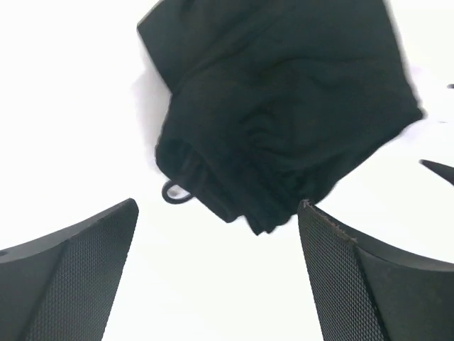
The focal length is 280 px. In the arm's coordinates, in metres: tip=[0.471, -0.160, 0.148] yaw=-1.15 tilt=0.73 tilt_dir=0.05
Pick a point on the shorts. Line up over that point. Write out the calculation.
Shorts: pixel (284, 106)
Spot straight below the gripper: (184, 168)
Gap right in the image: about 0.092 m
Gap up in the image: about 0.054 m
Image right, in the arm's axes = (cos(yaw), sin(yaw)) = (cos(-1.15), sin(-1.15)) = (0.408, -0.913)
Image up, in the arm's axes = (-sin(yaw), cos(yaw)) = (0.913, 0.408)
Move = gap right * image right + gap up * image up = 0.092 * (0.408, -0.913) + 0.054 * (0.913, 0.408) = (0.087, -0.062) m
New position = tip + move = (0.471, -0.160) + (0.087, -0.062) = (0.558, -0.222) m
Distance to move = sqrt(0.087^2 + (-0.062)^2) = 0.107 m
Lined up before the move (within 0.02 m)? 0.107 >= 0.02, so no
